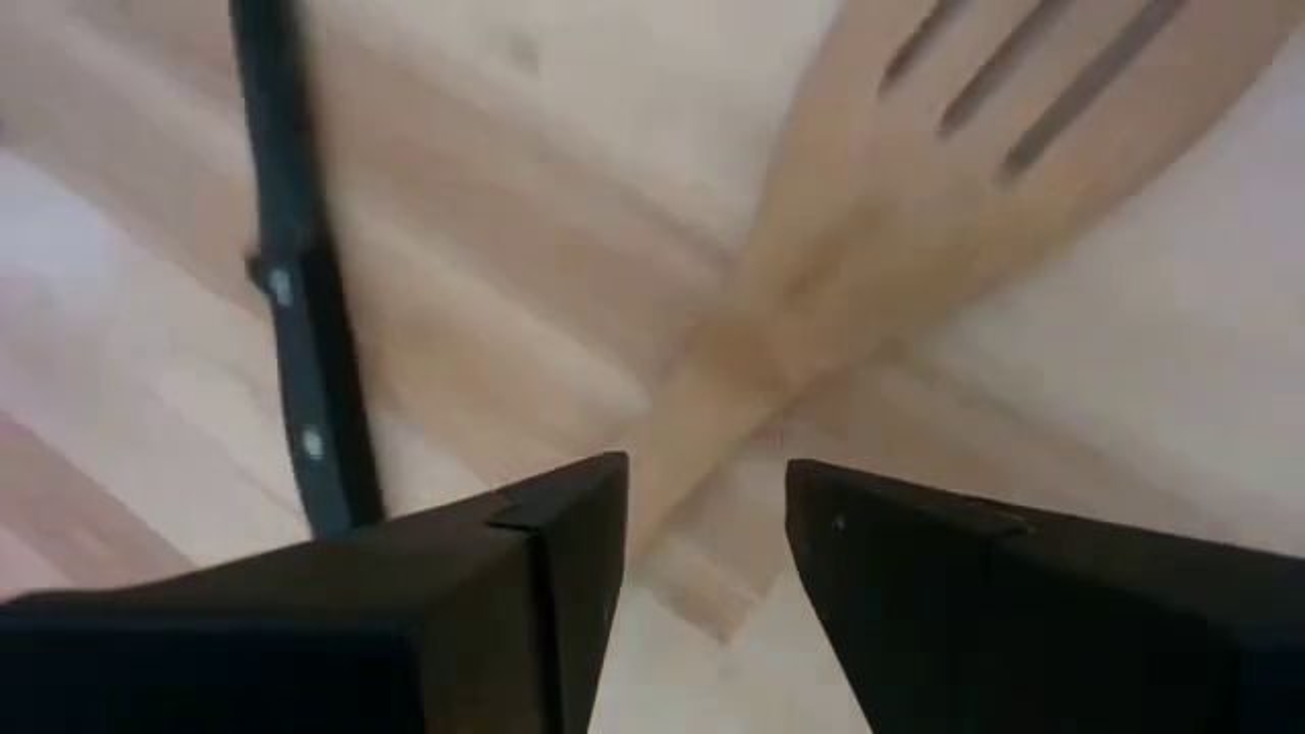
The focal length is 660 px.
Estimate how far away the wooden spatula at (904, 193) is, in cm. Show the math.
True size: about 5.0 cm
Edges: (811, 64), (979, 295)
Size in the image = sqrt((979 - 811)^2 + (295 - 64)^2) = 286 px
Depth = focal length * true size / size in the image = 660 * 5.0 / 286 = 11.5 cm
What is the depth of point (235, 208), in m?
0.17
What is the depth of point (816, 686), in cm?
14.7
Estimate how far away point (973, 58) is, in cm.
10.6
